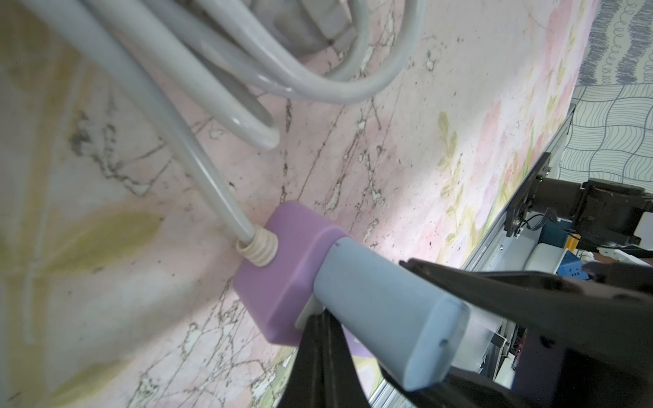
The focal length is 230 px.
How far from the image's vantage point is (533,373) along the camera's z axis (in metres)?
0.120

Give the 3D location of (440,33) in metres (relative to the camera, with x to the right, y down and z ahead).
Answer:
(0.077, -0.101, 0.148)

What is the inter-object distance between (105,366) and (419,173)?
0.196m

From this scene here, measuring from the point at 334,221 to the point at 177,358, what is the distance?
0.092 meters

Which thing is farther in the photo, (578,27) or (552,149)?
(552,149)

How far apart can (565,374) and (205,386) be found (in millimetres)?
173

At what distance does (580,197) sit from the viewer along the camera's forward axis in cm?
37.4

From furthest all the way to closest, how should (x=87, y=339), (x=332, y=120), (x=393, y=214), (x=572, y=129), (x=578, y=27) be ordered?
(x=572, y=129) > (x=578, y=27) > (x=393, y=214) > (x=332, y=120) > (x=87, y=339)

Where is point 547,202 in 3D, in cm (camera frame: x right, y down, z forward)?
(40.5, 0.7, 40.8)

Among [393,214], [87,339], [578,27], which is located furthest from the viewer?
[578,27]

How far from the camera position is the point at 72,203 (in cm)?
6.4

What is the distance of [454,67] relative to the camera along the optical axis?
0.557ft

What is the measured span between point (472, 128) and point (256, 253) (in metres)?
0.230

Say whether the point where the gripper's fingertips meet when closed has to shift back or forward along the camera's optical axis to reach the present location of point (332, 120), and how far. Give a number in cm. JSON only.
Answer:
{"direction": "forward", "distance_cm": 1.8}

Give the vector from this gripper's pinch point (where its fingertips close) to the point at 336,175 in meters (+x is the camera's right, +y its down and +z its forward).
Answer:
(0.008, -0.062, 0.029)

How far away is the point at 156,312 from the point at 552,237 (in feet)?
3.315

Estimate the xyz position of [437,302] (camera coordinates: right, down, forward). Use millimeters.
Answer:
(37, 31, 72)

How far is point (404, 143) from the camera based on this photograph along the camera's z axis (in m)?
0.156

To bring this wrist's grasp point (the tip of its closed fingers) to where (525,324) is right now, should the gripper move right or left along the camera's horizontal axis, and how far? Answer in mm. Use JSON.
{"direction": "right", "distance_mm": 77}

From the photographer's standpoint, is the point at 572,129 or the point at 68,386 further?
the point at 572,129

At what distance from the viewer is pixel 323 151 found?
4.53 inches

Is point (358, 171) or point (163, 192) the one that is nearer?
point (163, 192)

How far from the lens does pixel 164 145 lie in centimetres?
7.3

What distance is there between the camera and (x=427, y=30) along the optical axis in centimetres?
13.9

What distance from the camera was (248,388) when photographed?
12.6 cm

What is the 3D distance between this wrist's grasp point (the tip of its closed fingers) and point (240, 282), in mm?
39

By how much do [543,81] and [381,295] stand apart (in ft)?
1.429
